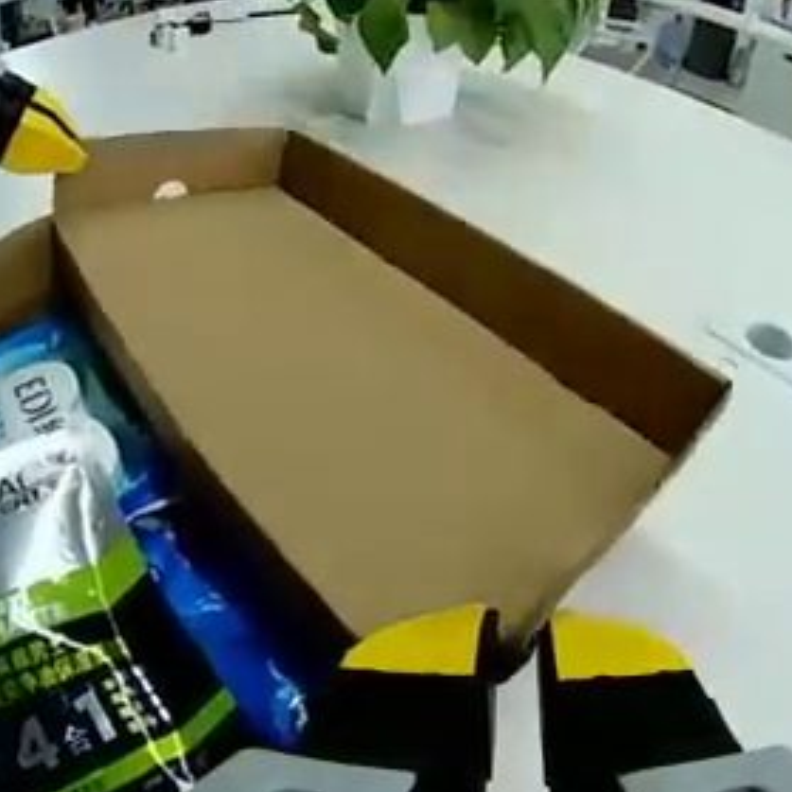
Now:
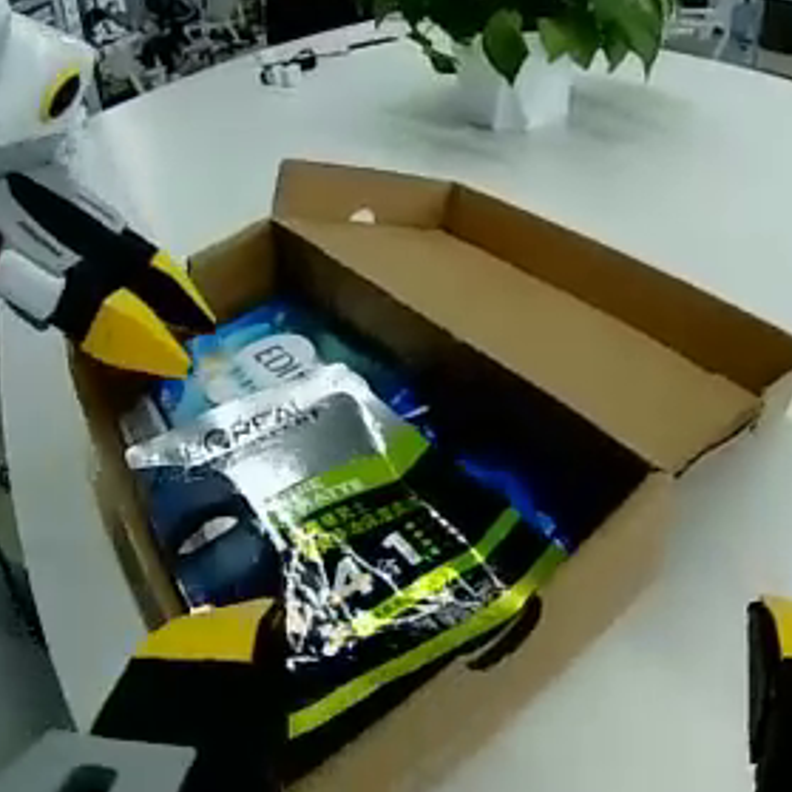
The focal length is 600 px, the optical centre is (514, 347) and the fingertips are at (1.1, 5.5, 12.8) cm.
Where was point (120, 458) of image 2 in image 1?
out of view
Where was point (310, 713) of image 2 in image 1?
out of view
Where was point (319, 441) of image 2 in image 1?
[32, 537]
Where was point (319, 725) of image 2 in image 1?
out of view
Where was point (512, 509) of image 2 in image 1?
[225, 690]
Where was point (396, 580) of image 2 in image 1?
[85, 758]
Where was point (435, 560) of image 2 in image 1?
[132, 740]
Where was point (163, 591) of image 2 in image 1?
out of view
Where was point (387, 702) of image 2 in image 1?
out of view
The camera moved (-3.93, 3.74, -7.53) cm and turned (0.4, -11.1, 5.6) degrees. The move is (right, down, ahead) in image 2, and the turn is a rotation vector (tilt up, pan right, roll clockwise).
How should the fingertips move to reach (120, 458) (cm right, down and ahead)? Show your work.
Same point in image 1: out of view, so can't triangulate
Depth ≈ 24.2 cm
Right of the camera ≈ -19.1 cm
Down from the camera ≈ 5.4 cm
Offset = (right, down, depth) - fingertips = (-19.1, 5.4, 24.2) - (1.1, 5.5, 12.8) = (-20.2, -0.1, 11.4) cm
Is that point where the fingertips would close? no
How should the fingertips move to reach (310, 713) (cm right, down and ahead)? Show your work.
Same point in image 1: out of view, so can't triangulate
Depth ≈ 14.0 cm
Right of the camera ≈ -5.8 cm
Down from the camera ≈ 10.4 cm
Offset = (right, down, depth) - fingertips = (-5.8, 10.4, 14.0) - (1.1, 5.5, 12.8) = (-6.9, 4.9, 1.2) cm
Is that point where the fingertips would close? no
